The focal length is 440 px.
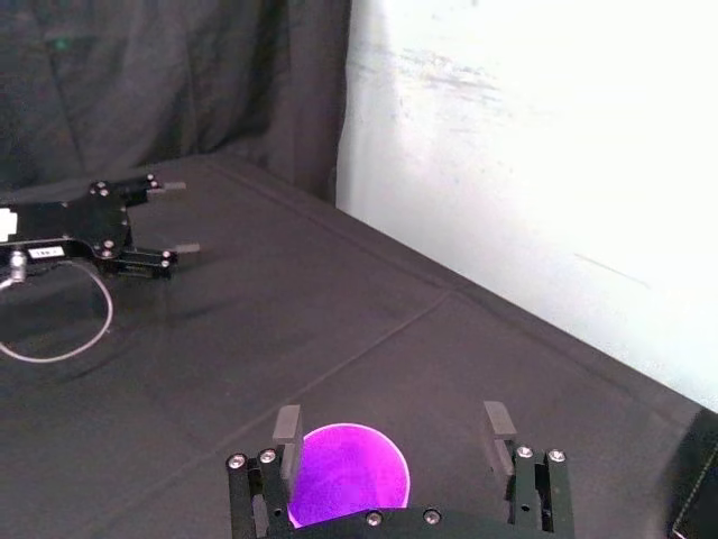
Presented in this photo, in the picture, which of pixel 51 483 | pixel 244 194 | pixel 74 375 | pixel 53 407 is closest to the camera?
pixel 51 483

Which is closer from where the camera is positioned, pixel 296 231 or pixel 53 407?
pixel 53 407

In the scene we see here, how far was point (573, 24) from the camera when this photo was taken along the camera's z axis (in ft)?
1.933

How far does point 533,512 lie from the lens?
135mm

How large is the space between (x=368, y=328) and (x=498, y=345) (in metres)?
0.131

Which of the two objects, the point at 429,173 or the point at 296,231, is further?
the point at 429,173

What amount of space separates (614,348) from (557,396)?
391 mm

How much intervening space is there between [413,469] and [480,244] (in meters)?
0.581

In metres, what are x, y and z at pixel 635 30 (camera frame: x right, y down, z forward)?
(0.337, -0.304, 0.542)

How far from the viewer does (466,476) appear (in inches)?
12.69

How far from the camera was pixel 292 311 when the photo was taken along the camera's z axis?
1.539 ft

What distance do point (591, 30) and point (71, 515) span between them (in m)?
0.745

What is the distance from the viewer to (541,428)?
361 millimetres

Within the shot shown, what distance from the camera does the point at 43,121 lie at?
67.0 cm

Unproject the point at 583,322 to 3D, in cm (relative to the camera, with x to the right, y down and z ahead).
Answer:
(36.6, 7.7, 73.0)

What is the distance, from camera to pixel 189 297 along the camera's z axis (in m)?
0.479

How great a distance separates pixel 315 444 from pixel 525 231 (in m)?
0.617

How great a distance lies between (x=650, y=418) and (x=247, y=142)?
80.5 cm

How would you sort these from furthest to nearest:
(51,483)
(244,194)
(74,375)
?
(244,194)
(74,375)
(51,483)

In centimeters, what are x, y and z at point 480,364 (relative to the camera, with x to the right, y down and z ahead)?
(11.1, 8.3, 41.8)

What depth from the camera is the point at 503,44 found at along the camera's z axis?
671mm

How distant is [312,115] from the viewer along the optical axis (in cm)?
84.2

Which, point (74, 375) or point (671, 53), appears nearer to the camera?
point (74, 375)
